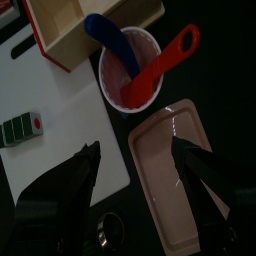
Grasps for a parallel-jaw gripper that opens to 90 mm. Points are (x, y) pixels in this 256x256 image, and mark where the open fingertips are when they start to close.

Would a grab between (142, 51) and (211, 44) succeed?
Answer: Yes

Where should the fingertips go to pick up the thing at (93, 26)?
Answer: [[126, 122], [142, 54]]

